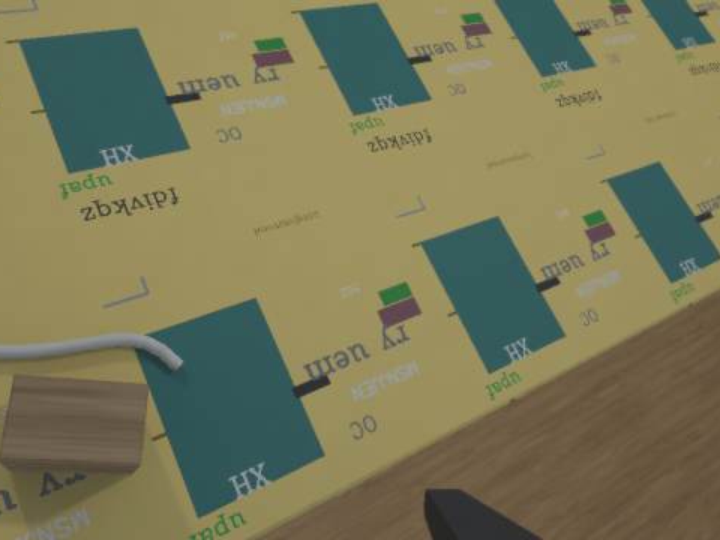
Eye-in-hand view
Point x=173, y=122 lies roughly 222 millimeters from the fingertips.
Relative to where the gripper currently aims, point x=24, y=35 lies 100 millimeters left and 110 millimeters up.
From where the picture was taken, the block is about 191 millimeters away.
In this image, the depth of point x=24, y=35 is roughly 288 millimeters.
The arm's lateral step to align the jaws with the block is 48 millimeters left.
